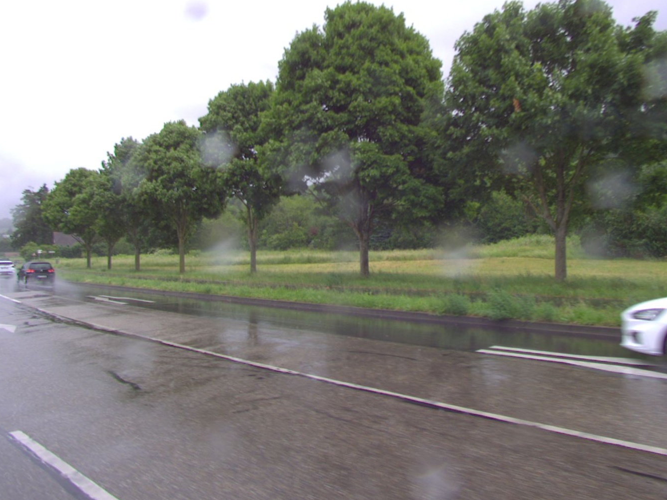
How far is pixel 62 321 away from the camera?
12703mm

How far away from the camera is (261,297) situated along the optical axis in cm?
1810

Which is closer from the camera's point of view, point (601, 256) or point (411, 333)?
point (411, 333)

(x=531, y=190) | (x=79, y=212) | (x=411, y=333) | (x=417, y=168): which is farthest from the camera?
(x=79, y=212)

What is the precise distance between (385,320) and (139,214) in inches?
1348

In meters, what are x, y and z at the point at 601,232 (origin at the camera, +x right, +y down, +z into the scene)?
(22.97, -1.47, 42.35)

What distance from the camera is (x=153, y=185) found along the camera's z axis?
114ft

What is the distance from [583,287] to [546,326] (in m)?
6.70

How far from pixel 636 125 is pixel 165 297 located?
1991cm

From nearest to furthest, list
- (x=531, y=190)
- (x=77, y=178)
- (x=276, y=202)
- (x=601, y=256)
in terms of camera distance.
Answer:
(x=531, y=190)
(x=276, y=202)
(x=601, y=256)
(x=77, y=178)

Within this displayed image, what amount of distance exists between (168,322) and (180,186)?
24.1 m

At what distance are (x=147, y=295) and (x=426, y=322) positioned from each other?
55.0ft

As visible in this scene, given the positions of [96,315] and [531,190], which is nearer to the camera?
[96,315]

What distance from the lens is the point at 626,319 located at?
1001 centimetres

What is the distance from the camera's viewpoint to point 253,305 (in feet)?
59.4

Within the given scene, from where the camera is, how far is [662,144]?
16231mm

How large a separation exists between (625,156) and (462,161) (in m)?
6.24

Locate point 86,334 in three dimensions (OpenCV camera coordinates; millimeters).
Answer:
(-5210, 1732, 10648)

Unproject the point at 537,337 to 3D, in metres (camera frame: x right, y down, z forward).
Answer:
(4.53, 1.90, 11.03)

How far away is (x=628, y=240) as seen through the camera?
4026cm

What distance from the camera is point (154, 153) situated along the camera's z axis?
36.4 meters

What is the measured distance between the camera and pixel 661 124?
14733 millimetres
